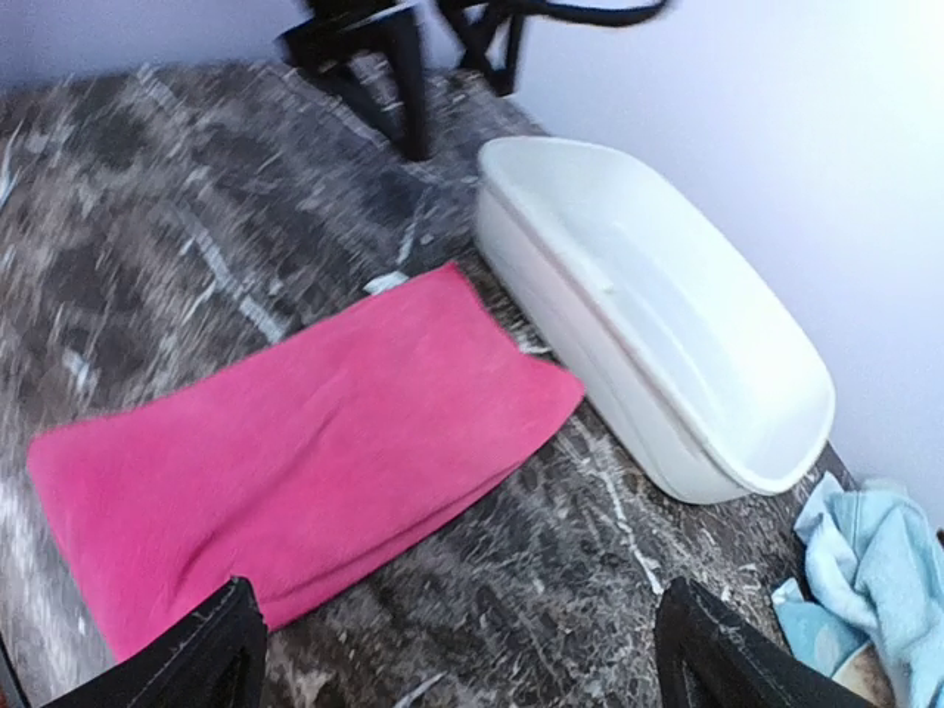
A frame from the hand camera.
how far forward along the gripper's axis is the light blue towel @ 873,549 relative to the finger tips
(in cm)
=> I'd say 14.6 cm.
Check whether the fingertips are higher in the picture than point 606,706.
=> Yes.
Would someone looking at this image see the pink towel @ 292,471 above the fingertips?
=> Yes.
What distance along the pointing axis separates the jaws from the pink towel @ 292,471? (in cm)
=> Roughly 12.6 cm.
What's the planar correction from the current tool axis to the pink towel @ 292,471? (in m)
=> The in-plane displacement from the gripper axis to the pink towel @ 292,471 amounts to 0.083 m to the left and 0.066 m down.
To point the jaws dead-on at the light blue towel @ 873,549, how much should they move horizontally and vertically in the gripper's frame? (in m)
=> The in-plane displacement from the gripper axis to the light blue towel @ 873,549 amounts to 0.354 m to the right and 0.195 m down.
